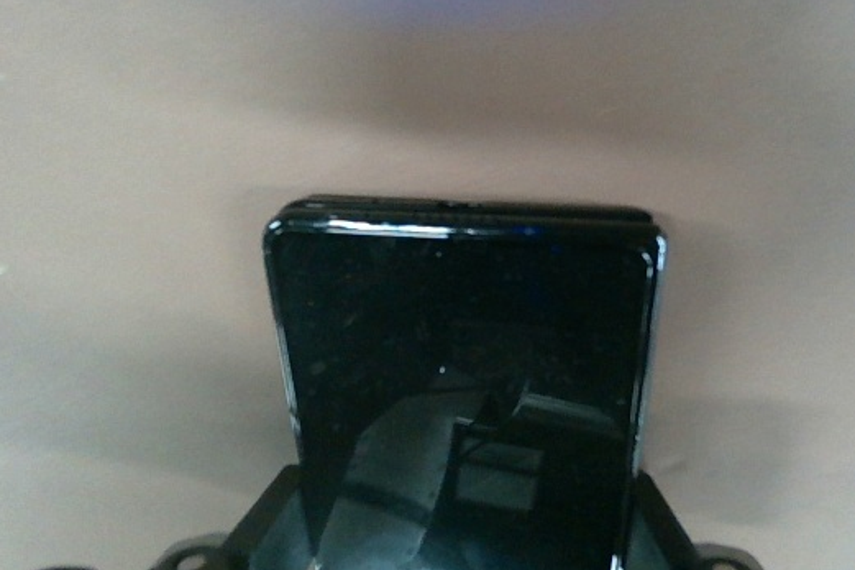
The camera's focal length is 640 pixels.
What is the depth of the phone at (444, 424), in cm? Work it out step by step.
Actual size ≈ 7.1 cm
Edges: (292, 424), (640, 424)
Size in the image = 640 - 292 = 348 px
Depth = focal length * actual size / size in the image = 640 * 7.1 / 348 = 13.1 cm
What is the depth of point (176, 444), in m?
0.16
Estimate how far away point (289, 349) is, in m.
0.12
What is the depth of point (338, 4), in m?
0.10
